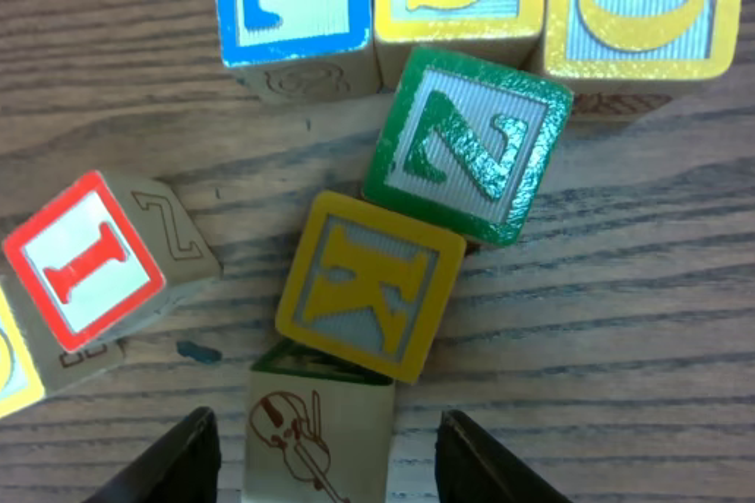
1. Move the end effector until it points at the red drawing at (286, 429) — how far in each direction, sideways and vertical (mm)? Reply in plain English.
You point straight at the red drawing at (286, 429) after moving 8 mm left and 1 mm up.
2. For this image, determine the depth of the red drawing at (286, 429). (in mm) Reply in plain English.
Along the camera's viewing axis, the red drawing at (286, 429) is 95 mm out.
